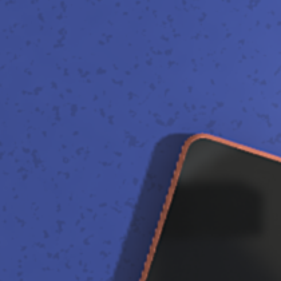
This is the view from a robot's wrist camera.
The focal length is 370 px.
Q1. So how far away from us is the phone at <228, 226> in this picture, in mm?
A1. 171 millimeters, roughly.

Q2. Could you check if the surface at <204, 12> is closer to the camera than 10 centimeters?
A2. no

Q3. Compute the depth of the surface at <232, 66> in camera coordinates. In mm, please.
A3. It's roughly 179 millimeters from the lens.

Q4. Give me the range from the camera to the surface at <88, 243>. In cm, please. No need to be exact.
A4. Looks like 18 centimeters.

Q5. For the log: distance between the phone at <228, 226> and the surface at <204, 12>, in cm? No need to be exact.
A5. About 10 centimeters.

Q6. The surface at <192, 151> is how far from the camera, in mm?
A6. It's 172 millimeters away.

